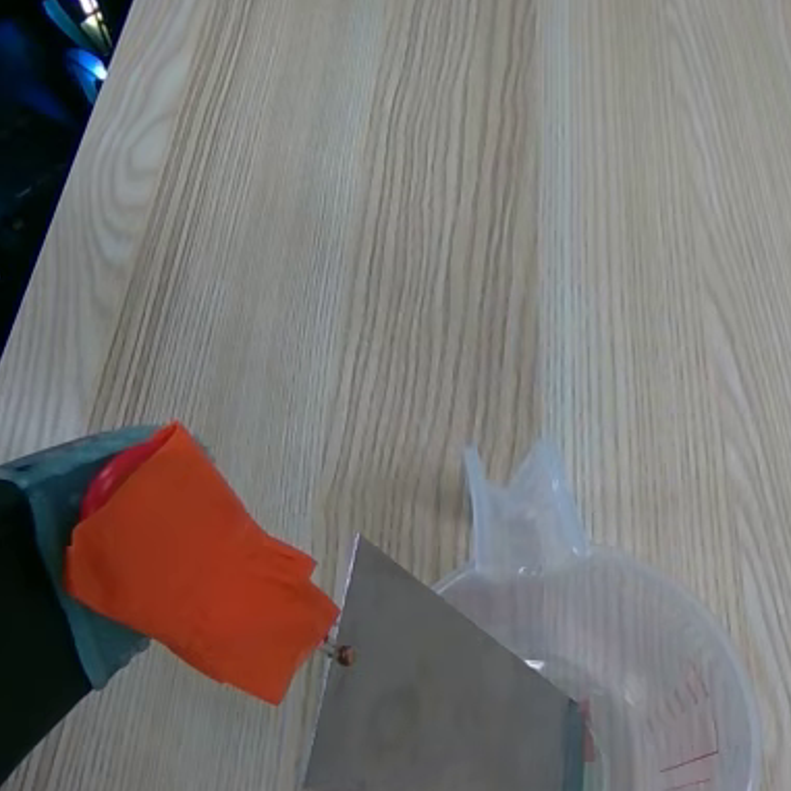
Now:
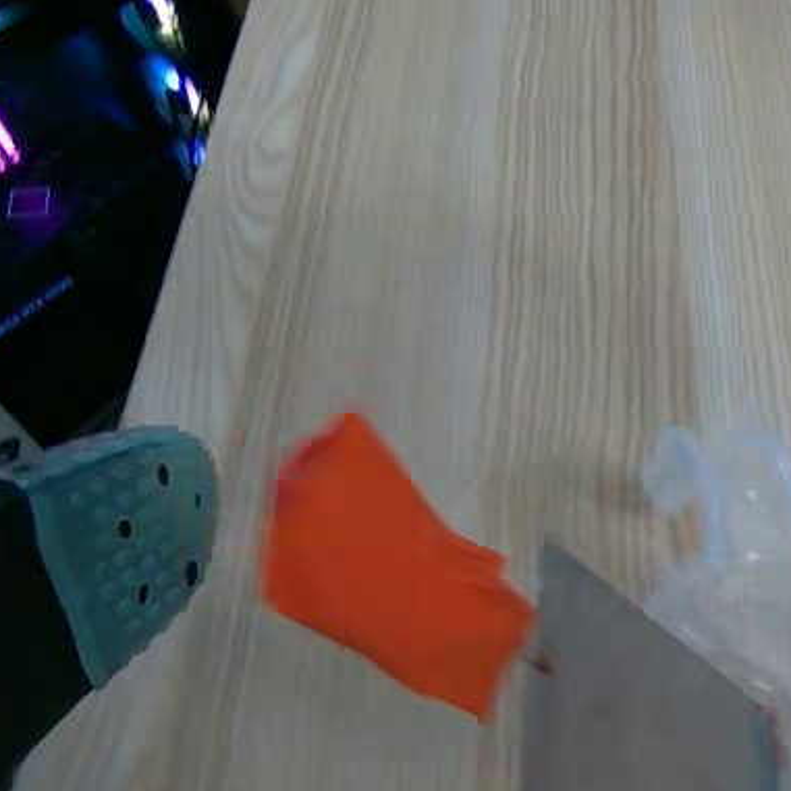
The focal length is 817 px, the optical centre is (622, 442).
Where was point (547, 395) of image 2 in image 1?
[392, 408]
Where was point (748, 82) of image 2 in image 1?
[620, 97]
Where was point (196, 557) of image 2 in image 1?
on the gripper
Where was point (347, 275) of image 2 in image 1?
[206, 291]
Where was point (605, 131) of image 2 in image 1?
[473, 148]
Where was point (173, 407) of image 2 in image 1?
[22, 429]
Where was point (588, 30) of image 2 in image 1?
[466, 45]
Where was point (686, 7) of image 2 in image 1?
[565, 22]
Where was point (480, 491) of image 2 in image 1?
[320, 500]
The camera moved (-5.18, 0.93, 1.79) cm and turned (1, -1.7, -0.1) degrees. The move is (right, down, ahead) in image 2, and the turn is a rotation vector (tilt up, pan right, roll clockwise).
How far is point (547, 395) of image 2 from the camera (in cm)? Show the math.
In image 1: (392, 408)
Lens distortion: small
Corrected for the turn = (392, 408) rotated by (-1, 1.7, 0.1) degrees = (418, 422)
Shift in x = 418 - 547 = -129 px
Pixels from centre = 418 - 622 = -204 px
Depth = (focal length * move right - pixels from centre * move ahead) / shift = (817 * (-5.18) - (-204) * 1.79) / (-129) = (-4232.06 - (-365.16)) / (-129) = -3866.9 / (-129) = 30.0 cm
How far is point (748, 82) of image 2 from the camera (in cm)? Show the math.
In image 1: (620, 97)
Lens distortion: small
Corrected for the turn = (620, 97) rotated by (-1, 1.7, 0.1) degrees = (645, 114)
Shift in x = 645 - 748 = -103 px
Pixels from centre = 645 - 622 = 23 px
Depth = (focal length * move right - pixels from centre * move ahead) / shift = (817 * (-5.18) - 23 * 1.79) / (-103) = (-4232.06 - 41.17) / (-103) = -4273.23 / (-103) = 41.5 cm
